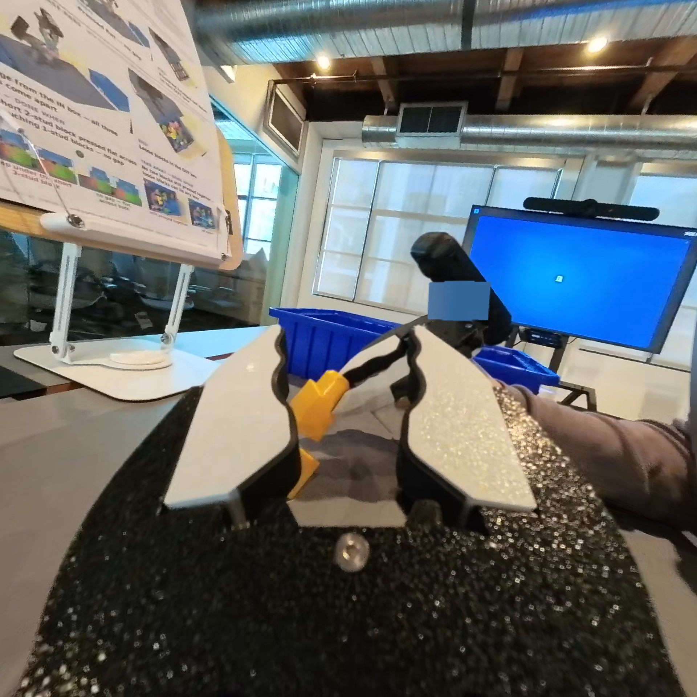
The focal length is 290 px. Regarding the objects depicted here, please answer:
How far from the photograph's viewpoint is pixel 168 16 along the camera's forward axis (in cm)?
42.2

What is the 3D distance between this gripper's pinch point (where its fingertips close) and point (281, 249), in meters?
4.630

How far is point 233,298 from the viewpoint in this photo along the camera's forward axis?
407.1 centimetres

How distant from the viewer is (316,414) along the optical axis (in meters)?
0.250

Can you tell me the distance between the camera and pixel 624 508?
0.286m

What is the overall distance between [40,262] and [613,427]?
12.596 feet

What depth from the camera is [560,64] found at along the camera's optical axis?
103.75 inches

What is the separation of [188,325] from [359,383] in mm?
3699

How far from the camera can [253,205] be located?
4.803 meters

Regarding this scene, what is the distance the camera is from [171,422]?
7.8 centimetres

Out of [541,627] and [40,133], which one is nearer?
[541,627]

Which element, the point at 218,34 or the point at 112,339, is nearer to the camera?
the point at 112,339

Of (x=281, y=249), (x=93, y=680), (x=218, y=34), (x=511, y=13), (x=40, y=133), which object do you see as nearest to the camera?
(x=93, y=680)

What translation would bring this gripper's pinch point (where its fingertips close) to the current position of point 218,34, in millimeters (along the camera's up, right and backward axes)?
(2567, -1066, -2256)

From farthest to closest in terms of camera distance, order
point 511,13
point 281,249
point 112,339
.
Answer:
point 281,249 > point 511,13 > point 112,339

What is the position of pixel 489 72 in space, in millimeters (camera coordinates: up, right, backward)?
(2628, 1339, -2784)

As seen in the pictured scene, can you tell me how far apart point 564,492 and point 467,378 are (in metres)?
0.039

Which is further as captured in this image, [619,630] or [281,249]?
[281,249]

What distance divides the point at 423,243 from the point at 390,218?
14.563 ft

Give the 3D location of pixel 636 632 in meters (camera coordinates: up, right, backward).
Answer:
(-0.043, 0.044, -0.045)

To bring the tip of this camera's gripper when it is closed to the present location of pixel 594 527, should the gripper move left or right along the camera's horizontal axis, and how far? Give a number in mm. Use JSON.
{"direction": "right", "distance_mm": 48}

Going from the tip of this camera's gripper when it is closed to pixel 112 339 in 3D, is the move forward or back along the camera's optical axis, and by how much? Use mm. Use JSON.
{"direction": "forward", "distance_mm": 321}

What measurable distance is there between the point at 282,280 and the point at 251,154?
6.292 ft

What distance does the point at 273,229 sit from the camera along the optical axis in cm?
431.9

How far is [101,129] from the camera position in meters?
0.312

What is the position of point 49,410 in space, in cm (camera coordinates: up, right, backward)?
(-5.4, -26.5, -25.9)

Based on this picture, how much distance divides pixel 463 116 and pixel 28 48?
12.140 feet
